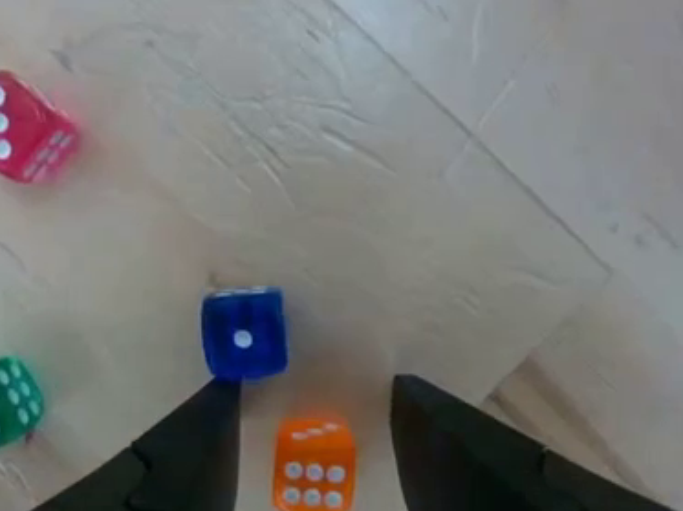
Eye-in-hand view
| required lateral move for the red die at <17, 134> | Left |
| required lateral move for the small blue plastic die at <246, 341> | Left |
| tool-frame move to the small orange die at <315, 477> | 0.1 cm to the left / 0.8 cm down / 1.3 cm back |
